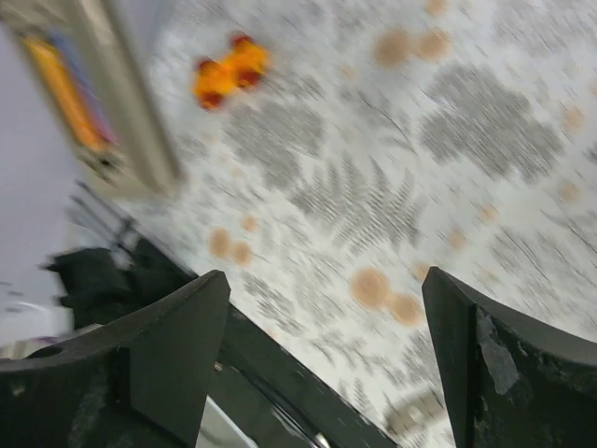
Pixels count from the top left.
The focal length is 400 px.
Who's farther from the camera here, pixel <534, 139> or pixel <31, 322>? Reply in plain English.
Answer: Given pixel <534, 139> and pixel <31, 322>, the farther one from the lens is pixel <31, 322>.
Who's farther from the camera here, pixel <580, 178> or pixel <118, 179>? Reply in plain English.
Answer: Given pixel <580, 178> and pixel <118, 179>, the farther one from the lens is pixel <580, 178>.
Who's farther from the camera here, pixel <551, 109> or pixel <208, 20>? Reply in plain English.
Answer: Given pixel <551, 109> and pixel <208, 20>, the farther one from the lens is pixel <208, 20>.
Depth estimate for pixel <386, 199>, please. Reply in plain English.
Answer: Seen from the camera, pixel <386, 199> lies at a depth of 39.0 centimeters.
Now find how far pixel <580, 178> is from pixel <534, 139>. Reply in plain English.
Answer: As the crow flies, pixel <534, 139> to pixel <580, 178> is 4.7 centimeters.
